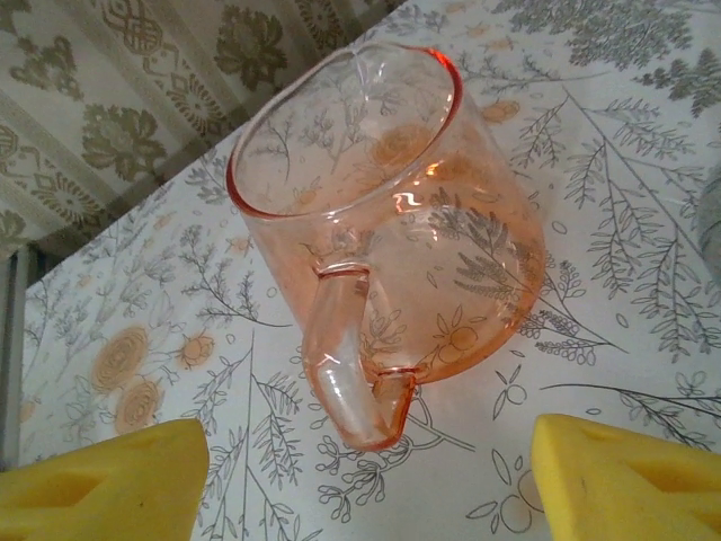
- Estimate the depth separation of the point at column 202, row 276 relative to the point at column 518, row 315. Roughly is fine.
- About 10 cm
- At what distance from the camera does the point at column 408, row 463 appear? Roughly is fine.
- About 15 cm
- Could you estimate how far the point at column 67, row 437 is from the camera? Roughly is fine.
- About 22 cm
